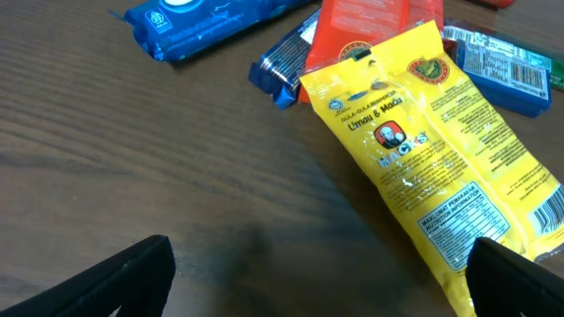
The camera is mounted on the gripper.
<question>If one arm comes in from the left edge of the photo and another from the right, which arm is farther from the yellow packet located at (467,188), left or right?</question>
<answer>Left</answer>
<question>Which border of the image, right or left, is nearer to the yellow packet located at (467,188)?</question>
<answer>Right</answer>
